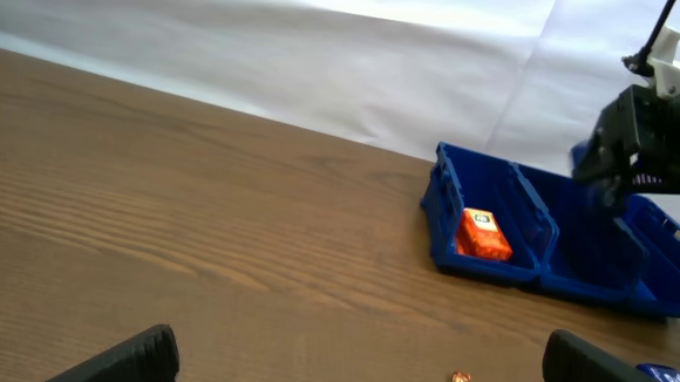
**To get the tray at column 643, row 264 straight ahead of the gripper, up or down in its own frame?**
down

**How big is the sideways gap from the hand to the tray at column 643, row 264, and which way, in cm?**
27.3 centimetres to the right

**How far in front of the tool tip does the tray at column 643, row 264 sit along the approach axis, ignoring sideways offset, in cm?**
26.1 centimetres

